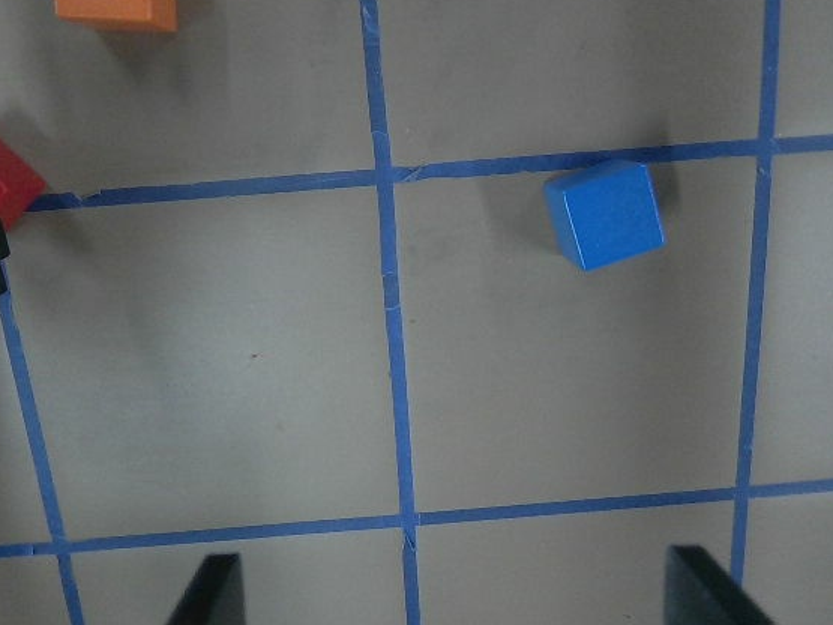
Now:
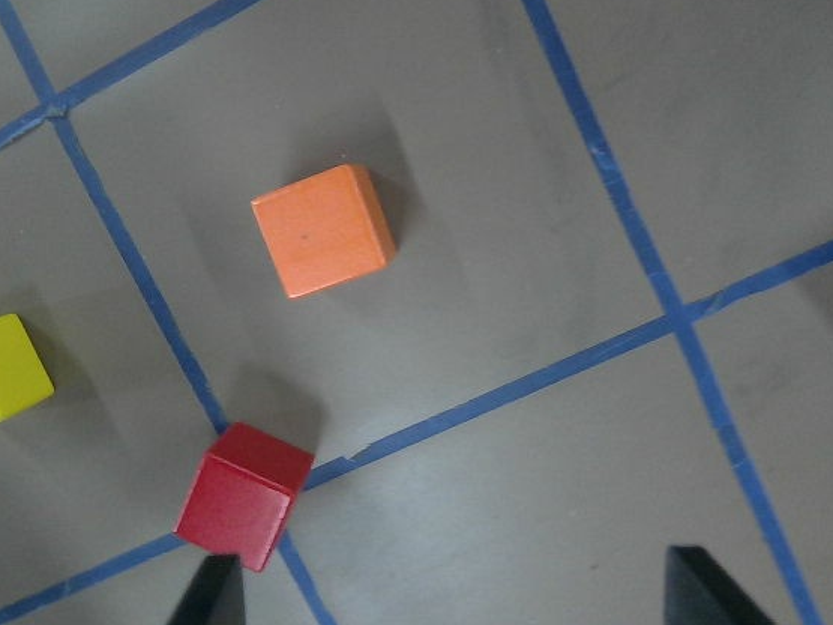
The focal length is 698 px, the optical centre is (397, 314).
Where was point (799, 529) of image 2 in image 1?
[418, 375]
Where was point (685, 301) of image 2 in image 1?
[393, 163]
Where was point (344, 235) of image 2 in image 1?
out of view
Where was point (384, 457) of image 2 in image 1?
[109, 205]
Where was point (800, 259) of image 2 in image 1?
[486, 164]
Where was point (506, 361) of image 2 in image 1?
[238, 159]
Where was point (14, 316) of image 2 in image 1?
out of view
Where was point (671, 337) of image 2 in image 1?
[373, 189]
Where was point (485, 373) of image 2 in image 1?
[218, 163]
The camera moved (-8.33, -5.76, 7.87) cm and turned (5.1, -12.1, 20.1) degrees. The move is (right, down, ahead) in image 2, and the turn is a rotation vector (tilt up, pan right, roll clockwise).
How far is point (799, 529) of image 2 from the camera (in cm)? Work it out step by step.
Same point in image 1: (418, 375)
Lens distortion: small
Corrected for the turn = (418, 375) rotated by (-5.1, 12.1, -20.1) degrees = (599, 402)
Parallax in x = 599 − 799 = -200 px
Pixels from centre = 599 − 397 = 202 px
Depth = (focal length × move right − pixels from centre × move ahead) / parallax = (698 × (-8.33) − 202 × 7.87) / (-200) = (-5814.34 − 1589.74) / (-200) = -7404.08 / (-200) = 37.0 cm
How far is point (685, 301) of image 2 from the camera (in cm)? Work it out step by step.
Same point in image 1: (393, 163)
Lens distortion: small
Corrected for the turn = (393, 163) rotated by (-5.1, 12.1, -20.1) degrees = (497, 209)
Parallax in x = 497 − 685 = -188 px
Pixels from centre = 497 − 397 = 100 px
Depth = (focal length × move right − pixels from centre × move ahead) / parallax = (698 × (-8.33) − 100 × 7.87) / (-188) = (-5814.34 − 787) / (-188) = -6601.34 / (-188) = 35.1 cm
